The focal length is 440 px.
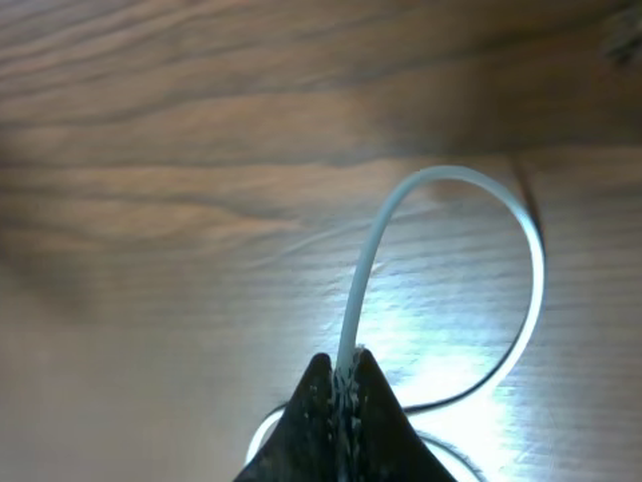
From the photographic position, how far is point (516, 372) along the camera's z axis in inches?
5.71

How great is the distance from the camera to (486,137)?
0.130 metres

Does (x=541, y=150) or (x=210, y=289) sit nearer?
(x=541, y=150)

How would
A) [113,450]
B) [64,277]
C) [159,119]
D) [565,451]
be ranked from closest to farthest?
[565,451], [159,119], [64,277], [113,450]

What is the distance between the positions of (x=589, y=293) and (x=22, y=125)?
0.773 ft

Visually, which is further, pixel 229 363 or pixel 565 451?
pixel 229 363

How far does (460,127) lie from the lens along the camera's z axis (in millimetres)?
132

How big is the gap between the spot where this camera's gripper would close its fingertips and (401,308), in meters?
0.066

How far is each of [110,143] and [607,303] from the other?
19.1 cm

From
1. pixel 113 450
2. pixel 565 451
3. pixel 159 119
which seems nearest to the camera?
pixel 565 451

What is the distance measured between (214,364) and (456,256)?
0.114 m

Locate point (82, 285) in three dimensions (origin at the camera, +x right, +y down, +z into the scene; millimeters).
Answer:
(-113, 21, 207)

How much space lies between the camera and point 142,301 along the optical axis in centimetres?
19.6

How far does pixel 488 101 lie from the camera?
12.8cm

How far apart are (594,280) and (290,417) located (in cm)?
10.8

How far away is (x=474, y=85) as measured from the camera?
128 mm

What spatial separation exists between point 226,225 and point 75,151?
78 mm

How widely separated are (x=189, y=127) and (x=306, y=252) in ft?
0.214

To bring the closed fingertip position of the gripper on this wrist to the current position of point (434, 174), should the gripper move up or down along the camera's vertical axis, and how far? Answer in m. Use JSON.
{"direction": "up", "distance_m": 0.056}

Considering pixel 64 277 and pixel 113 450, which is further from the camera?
pixel 113 450

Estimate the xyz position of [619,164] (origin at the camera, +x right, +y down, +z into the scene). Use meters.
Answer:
(0.085, -0.022, 0.120)

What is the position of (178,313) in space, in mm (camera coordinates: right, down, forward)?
(-62, 32, 191)

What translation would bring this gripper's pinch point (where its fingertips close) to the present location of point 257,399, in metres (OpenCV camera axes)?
(-0.029, 0.034, 0.093)

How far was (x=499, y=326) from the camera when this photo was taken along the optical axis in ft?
0.470

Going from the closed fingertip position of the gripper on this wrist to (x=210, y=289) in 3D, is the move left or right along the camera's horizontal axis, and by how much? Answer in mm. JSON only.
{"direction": "left", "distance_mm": 48}

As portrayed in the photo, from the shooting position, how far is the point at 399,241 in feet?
0.485

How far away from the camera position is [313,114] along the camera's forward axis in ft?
0.483
